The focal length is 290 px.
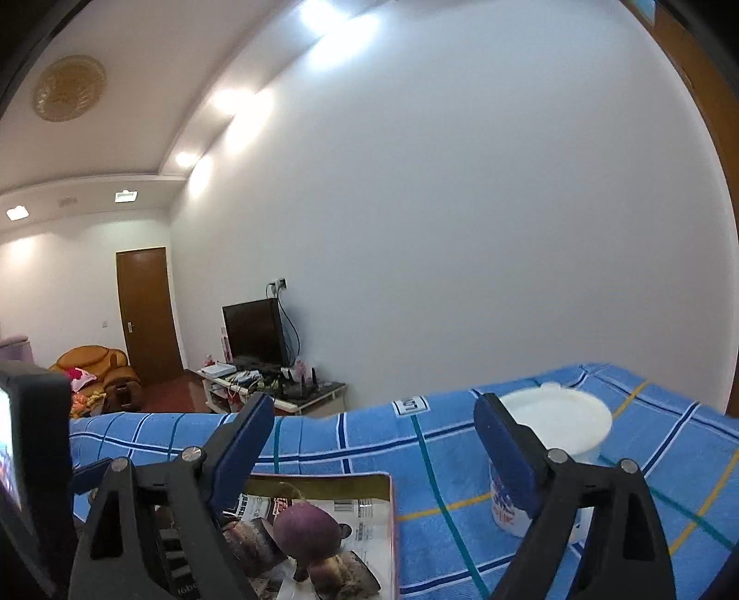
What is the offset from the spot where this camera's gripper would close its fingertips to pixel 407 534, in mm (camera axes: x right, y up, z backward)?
(27, -143, -55)

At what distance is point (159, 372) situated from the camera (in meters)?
3.377

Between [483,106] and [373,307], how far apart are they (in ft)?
3.571

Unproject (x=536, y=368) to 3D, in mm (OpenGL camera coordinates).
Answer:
(642, -196, -976)

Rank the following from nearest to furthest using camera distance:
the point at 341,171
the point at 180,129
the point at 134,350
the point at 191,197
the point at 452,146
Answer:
the point at 452,146 → the point at 341,171 → the point at 180,129 → the point at 191,197 → the point at 134,350

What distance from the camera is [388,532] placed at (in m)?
0.186

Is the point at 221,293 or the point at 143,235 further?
the point at 143,235

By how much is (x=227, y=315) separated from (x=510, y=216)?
82.31 inches

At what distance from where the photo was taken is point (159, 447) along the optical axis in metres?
0.266

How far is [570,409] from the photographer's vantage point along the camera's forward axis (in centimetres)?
17.0

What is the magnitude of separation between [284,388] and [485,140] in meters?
1.575

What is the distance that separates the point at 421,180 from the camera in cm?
112.9

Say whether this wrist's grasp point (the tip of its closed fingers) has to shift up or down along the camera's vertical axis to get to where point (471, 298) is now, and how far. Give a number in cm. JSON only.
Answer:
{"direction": "up", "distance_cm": 11.8}

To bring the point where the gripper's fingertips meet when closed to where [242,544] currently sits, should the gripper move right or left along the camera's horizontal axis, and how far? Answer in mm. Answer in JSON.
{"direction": "left", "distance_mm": 96}

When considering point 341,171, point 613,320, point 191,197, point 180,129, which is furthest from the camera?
point 191,197

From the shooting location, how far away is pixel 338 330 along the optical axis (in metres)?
1.563

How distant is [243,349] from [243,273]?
0.615 metres

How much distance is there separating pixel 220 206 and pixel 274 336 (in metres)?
1.543

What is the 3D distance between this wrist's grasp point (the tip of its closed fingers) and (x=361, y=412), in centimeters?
19.3

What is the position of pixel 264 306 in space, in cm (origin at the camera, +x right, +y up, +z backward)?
(-69.9, 7.8, -174.2)

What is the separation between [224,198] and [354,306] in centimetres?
182.2

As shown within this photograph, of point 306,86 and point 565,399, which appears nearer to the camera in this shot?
point 565,399

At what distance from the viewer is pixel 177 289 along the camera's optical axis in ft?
11.316

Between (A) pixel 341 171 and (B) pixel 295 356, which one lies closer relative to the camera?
(A) pixel 341 171

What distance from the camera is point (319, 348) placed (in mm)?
1681

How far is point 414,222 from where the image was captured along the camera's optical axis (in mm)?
1194

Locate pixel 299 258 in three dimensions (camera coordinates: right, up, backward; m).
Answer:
(-0.451, 0.369, -1.675)
